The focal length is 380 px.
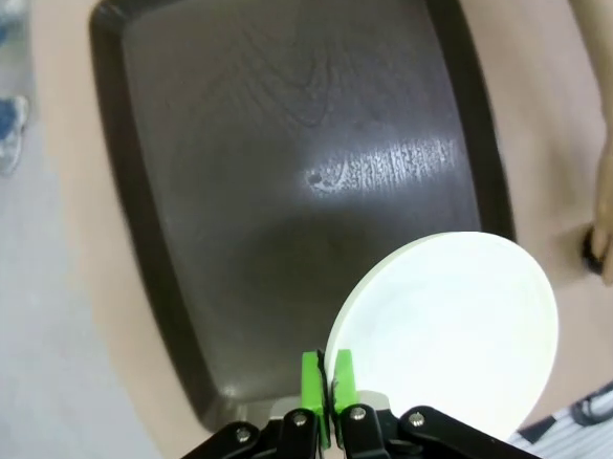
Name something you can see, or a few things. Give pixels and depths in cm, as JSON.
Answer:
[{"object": "white bowl", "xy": [445, 327], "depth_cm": 14.7}]

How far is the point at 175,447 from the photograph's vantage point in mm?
326

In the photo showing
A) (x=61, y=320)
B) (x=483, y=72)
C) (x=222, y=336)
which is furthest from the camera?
(x=61, y=320)

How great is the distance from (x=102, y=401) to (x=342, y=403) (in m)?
1.232

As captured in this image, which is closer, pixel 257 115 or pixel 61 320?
pixel 257 115

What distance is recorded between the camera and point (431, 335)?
0.482 ft

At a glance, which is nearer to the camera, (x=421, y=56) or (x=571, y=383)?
(x=421, y=56)

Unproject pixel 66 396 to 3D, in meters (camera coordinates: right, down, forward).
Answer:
(-0.806, 0.560, 1.009)

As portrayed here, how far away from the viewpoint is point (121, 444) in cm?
103.7

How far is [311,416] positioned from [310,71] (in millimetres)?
244

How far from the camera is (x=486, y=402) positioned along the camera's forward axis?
144 millimetres

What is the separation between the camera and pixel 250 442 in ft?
0.283

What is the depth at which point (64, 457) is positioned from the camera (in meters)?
1.055

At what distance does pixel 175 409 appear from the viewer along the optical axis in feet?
1.041

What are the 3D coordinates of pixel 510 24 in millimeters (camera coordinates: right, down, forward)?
(180, -181, 267)

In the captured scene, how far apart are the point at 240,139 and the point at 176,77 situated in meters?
0.074

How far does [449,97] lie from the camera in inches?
10.84

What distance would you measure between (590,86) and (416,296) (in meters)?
0.312
